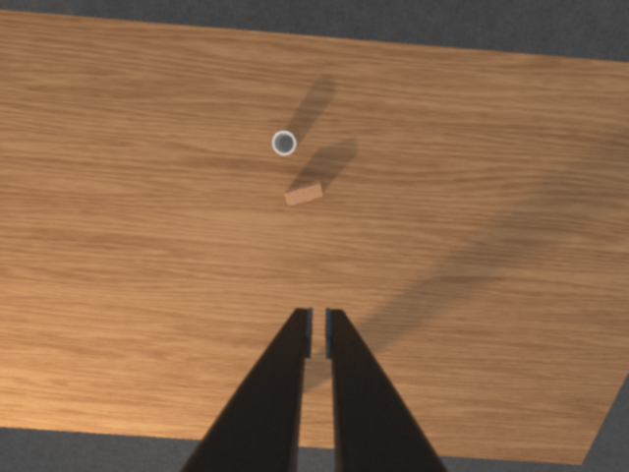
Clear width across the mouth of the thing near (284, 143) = 27mm
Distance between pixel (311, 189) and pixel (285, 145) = 84mm
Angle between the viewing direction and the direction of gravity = 17°
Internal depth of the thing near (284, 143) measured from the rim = 41mm
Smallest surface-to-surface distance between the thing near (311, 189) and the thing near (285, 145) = 51mm
